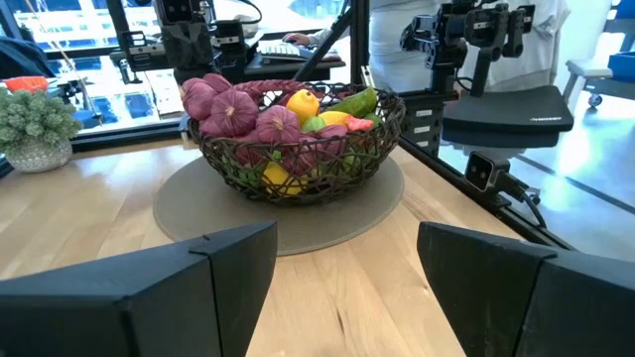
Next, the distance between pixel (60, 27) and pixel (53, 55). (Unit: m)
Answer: About 0.227 meters
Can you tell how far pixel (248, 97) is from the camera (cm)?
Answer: About 37.3 centimeters
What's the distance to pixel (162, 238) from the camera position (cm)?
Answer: About 37.9 centimeters
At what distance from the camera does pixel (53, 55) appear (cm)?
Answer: About 255.8 centimeters
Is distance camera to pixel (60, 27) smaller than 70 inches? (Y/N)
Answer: N
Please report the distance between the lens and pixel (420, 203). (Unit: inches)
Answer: About 15.8 inches
